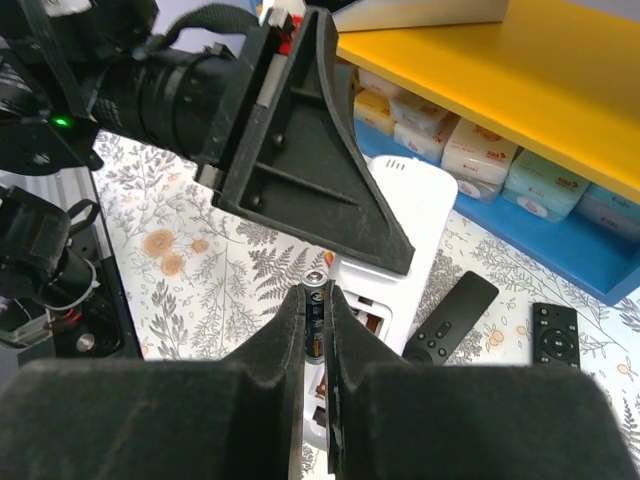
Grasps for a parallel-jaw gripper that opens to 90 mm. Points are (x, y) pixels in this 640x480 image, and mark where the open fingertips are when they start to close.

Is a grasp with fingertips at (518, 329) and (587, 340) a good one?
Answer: Yes

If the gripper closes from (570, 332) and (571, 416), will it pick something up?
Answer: No

